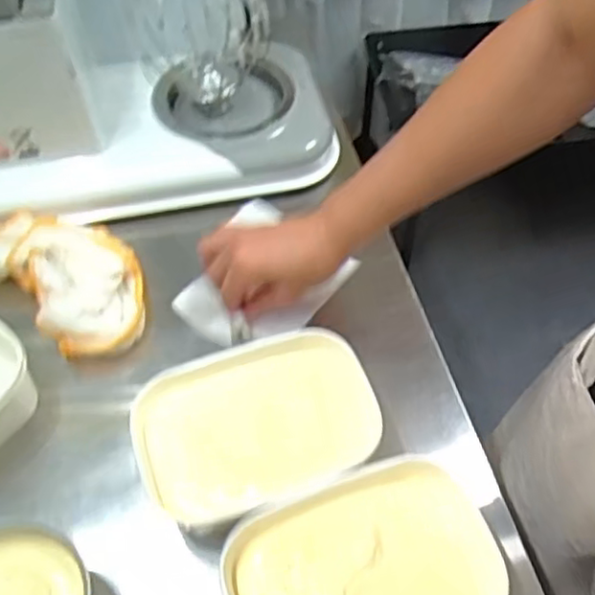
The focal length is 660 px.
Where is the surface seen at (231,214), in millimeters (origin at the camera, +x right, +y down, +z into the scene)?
(-66, -85, 680)

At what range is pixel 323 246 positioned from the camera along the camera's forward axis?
50.1cm

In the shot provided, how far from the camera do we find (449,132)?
0.436 m

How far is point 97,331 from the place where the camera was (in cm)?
55.5

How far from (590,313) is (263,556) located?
130.5 centimetres

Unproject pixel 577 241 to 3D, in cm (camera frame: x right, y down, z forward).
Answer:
(66.7, -13.3, 152.7)

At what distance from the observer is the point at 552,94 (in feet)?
1.300

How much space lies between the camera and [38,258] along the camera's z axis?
1.845 feet

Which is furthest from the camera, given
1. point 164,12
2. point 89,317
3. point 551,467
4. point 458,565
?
point 164,12

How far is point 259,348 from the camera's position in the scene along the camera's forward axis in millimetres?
506

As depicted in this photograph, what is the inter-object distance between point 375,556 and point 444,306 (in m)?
1.148

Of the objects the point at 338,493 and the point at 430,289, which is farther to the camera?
the point at 430,289

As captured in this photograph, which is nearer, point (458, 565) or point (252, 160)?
point (458, 565)

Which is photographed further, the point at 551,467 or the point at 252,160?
the point at 252,160

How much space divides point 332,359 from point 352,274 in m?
0.119

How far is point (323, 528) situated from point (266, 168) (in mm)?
356

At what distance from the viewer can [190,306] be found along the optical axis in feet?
1.863

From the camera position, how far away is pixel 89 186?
64.0cm

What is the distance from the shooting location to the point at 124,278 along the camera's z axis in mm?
599

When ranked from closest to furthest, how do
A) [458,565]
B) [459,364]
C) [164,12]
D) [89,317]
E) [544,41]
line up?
[544,41]
[458,565]
[89,317]
[164,12]
[459,364]

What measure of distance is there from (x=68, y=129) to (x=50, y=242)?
0.358ft

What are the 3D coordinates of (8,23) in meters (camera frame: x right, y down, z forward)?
(-0.221, -0.211, 0.531)

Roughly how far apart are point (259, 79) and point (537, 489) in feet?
1.636
